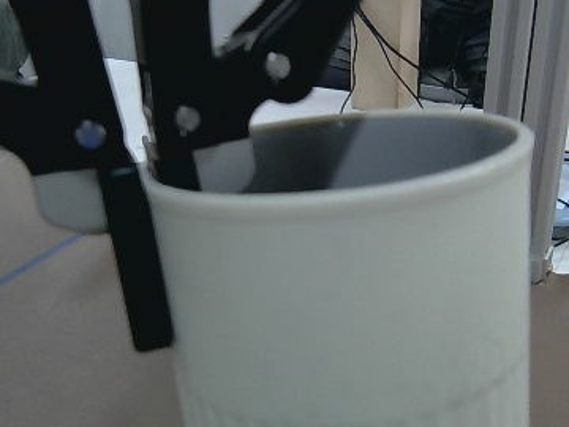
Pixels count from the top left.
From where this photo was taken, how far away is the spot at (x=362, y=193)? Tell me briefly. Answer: 13.0 centimetres, roughly.
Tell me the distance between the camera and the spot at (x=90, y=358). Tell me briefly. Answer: Maybe 55.7 centimetres.
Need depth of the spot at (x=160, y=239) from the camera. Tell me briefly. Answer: Maybe 15.3 centimetres.
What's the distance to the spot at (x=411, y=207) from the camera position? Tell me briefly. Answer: Looks like 13.1 centimetres.
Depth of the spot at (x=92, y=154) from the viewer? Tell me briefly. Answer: That's 14.9 centimetres.
